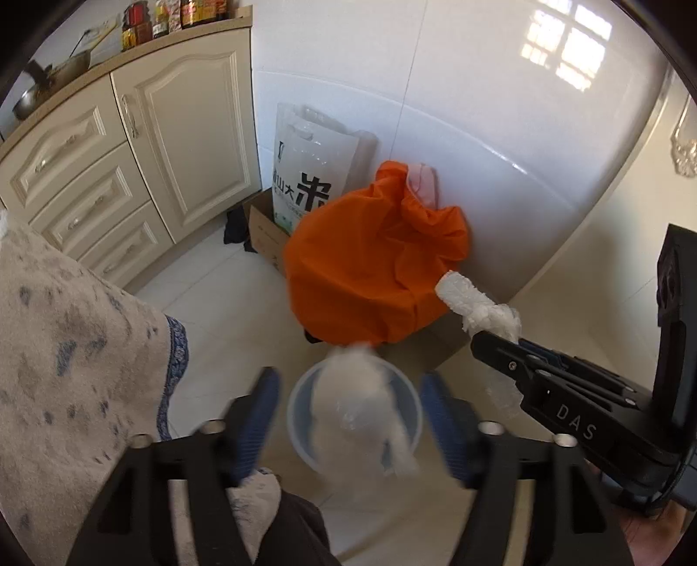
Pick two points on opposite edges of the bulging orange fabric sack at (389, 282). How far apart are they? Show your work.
Physical size ≈ 29.2 cm
Opposite edges: (334, 200), (422, 329)
Size in the image = √((422 − 334)² + (329 − 200)²) = 156 px
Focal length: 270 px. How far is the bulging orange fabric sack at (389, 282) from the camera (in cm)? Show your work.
Distance = focal length × physical size ÷ size in the image = 270 × 29.2 ÷ 156 = 50.5 cm
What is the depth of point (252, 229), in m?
0.825
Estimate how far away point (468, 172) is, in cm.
43.1
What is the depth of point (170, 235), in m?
0.775
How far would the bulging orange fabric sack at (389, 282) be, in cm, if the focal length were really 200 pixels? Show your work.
Distance = focal length × physical size ÷ size in the image = 200 × 29.2 ÷ 156 = 37.4 cm
